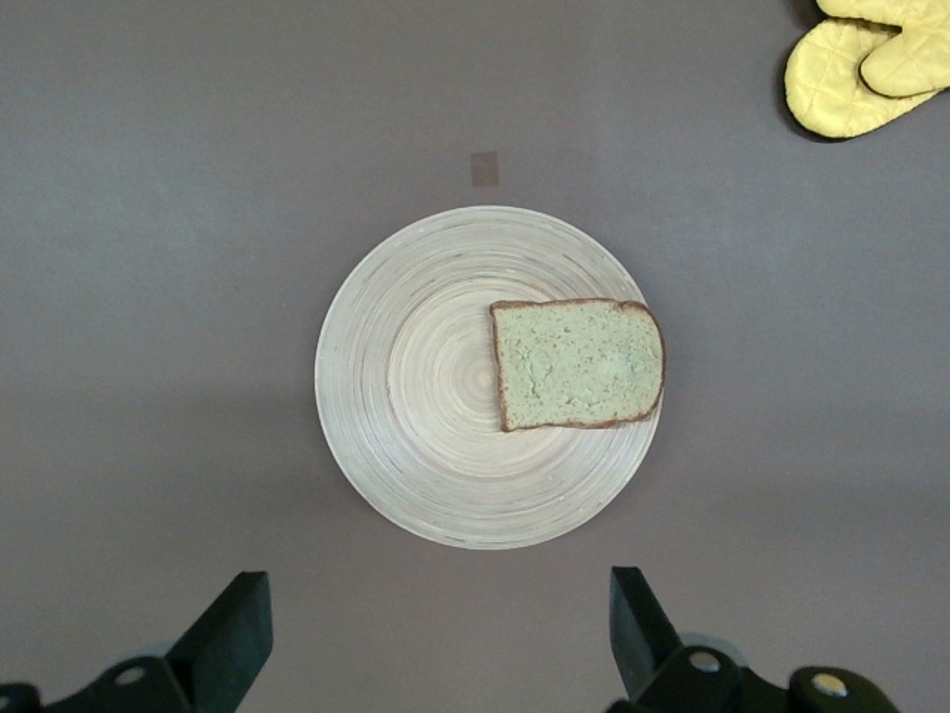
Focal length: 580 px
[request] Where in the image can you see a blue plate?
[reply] Not in the image.
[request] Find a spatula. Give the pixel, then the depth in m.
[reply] Spatula not found.
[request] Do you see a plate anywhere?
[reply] Yes.
